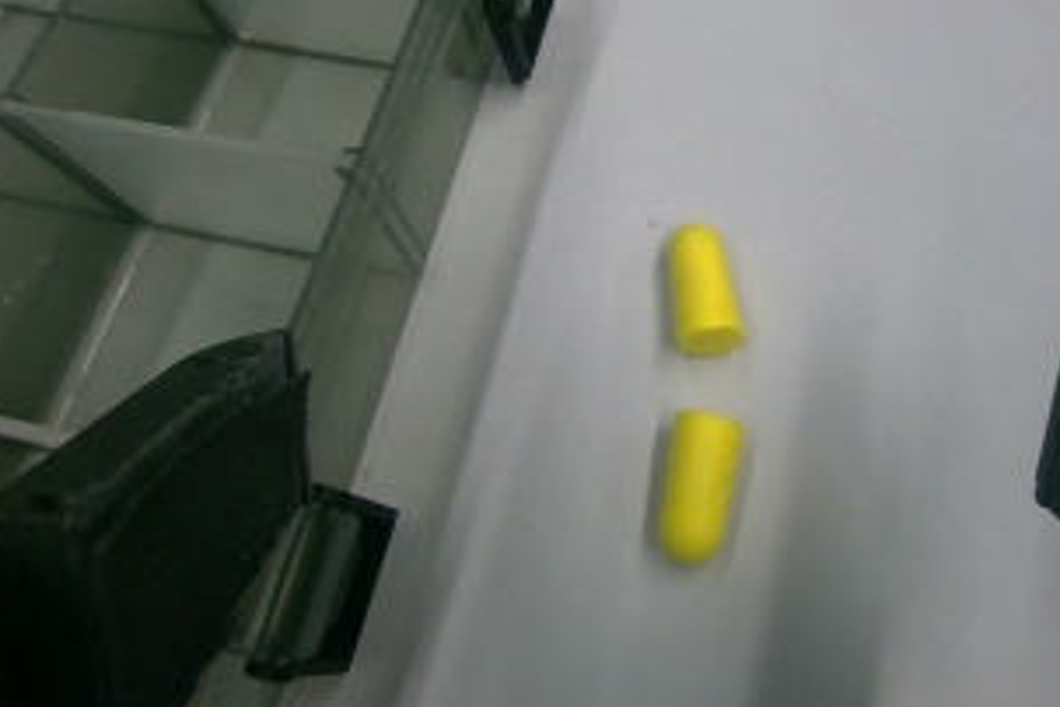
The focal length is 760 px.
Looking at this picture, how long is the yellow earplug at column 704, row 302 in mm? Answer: about 25 millimeters
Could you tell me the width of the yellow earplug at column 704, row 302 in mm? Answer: about 11 millimeters
